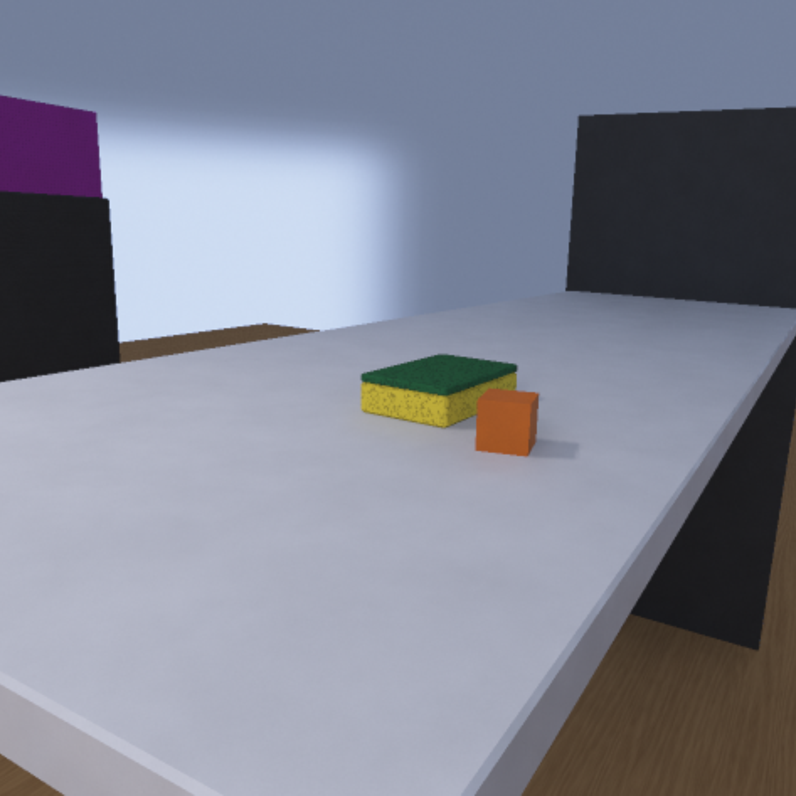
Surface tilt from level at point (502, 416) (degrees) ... 90
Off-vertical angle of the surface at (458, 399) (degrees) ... 2
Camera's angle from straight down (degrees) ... 76
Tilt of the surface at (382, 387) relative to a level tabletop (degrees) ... 87
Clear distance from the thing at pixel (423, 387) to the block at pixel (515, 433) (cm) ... 3.0
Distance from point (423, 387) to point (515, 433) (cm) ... 8.6
